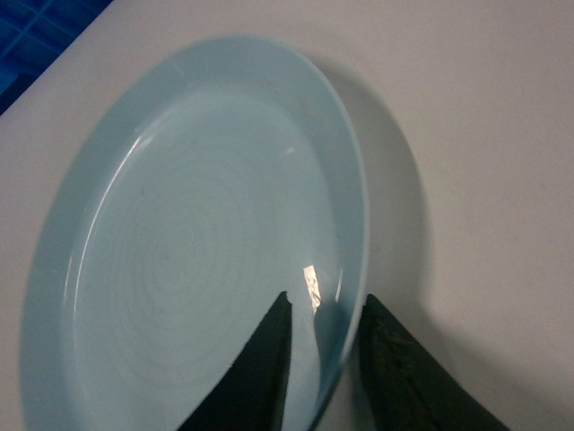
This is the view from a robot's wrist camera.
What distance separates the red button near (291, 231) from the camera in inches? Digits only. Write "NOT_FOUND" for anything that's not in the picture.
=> NOT_FOUND
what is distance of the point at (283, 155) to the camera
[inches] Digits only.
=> 5.2
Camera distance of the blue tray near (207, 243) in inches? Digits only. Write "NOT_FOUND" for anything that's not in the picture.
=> 5.6
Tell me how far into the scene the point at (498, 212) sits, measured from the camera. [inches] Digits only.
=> 3.7
